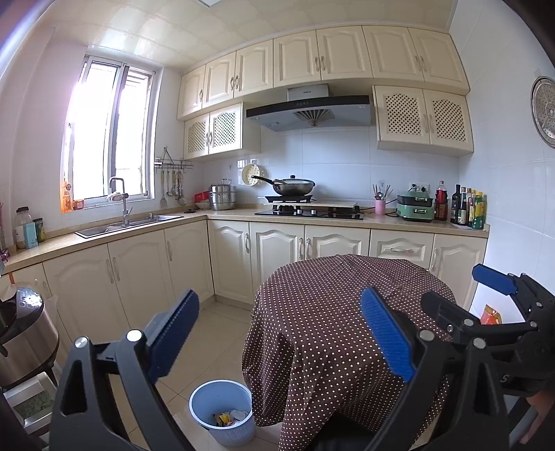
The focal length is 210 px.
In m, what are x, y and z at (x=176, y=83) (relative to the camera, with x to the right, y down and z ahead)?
(-1.112, -1.615, 1.702)

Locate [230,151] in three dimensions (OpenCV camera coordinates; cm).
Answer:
(-44.7, -73.8, 182.9)

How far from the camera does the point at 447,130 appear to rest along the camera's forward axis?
1.02m

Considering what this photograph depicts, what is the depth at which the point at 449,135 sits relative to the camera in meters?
1.02

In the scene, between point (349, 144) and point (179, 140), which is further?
point (179, 140)

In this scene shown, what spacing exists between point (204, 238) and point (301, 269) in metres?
1.16

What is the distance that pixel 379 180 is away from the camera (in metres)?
1.58

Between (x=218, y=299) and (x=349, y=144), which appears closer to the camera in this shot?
(x=349, y=144)

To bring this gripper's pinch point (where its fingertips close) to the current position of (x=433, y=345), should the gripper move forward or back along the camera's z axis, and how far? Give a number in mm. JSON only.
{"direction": "back", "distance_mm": 64}

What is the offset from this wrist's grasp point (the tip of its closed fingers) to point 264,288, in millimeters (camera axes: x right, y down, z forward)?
(-41, 124, 455)

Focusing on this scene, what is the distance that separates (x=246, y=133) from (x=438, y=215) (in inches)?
67.55

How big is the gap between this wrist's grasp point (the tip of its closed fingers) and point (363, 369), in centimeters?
29.5

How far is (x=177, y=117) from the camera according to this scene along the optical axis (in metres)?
1.82

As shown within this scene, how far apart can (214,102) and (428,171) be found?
1.94 meters

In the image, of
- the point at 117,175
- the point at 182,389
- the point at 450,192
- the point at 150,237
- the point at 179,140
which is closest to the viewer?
the point at 182,389

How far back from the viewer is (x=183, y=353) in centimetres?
111.3

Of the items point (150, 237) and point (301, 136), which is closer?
point (150, 237)

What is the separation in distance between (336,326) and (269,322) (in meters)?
0.15

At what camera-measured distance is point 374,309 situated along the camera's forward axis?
0.10 m

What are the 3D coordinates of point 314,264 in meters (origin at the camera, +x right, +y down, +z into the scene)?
(0.130, 0.118, 0.770)

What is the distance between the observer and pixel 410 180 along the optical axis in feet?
4.81

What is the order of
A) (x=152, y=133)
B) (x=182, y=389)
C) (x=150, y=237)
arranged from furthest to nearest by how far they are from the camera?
(x=152, y=133) → (x=150, y=237) → (x=182, y=389)

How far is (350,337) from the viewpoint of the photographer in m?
0.35

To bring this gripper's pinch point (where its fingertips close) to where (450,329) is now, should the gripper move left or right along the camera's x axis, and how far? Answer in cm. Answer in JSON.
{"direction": "right", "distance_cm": 10.6}

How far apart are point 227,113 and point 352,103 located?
114.8 centimetres

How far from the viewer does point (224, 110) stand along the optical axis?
1.72 metres

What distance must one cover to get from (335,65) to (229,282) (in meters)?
1.88
